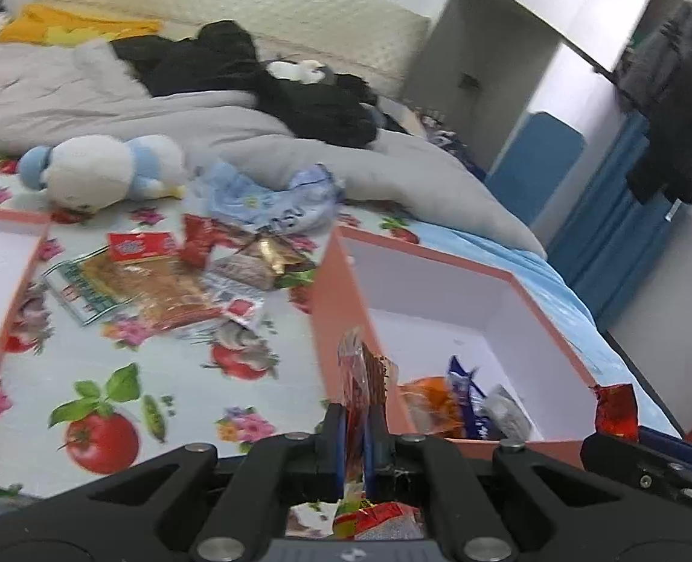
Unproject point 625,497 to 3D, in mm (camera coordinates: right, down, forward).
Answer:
(52, 39, 64)

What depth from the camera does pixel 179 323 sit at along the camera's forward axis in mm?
483

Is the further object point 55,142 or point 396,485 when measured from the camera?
point 55,142

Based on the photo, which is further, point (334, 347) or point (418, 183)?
point (418, 183)

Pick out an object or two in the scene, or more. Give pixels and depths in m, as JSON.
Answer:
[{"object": "plush toy", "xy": [102, 172], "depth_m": 0.533}, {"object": "flat brown snack packet", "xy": [363, 375], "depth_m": 0.144}, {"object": "deep orange box", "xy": [513, 287], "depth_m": 0.663}, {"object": "orange packet", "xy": [432, 405], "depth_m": 0.456}, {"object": "grey duvet", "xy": [115, 106], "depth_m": 0.754}, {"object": "crumpled blue bag", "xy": [272, 203], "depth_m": 0.719}]

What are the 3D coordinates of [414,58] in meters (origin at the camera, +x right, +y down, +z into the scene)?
(0.335, -1.119, 2.056)

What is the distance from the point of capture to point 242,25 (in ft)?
5.644

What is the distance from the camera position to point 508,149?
1.997 m

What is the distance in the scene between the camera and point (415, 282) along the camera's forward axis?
64.8 centimetres

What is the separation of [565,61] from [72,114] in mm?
2015

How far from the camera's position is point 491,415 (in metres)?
0.483

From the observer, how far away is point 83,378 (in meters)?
0.370

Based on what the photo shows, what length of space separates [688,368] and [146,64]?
8.619 ft

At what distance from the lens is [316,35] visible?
184.1 centimetres

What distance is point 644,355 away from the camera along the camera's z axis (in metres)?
2.075

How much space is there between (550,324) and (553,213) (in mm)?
2081

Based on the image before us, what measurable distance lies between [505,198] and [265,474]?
2.100 meters

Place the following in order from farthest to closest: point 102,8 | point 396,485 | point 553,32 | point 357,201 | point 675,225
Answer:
point 675,225
point 553,32
point 102,8
point 357,201
point 396,485
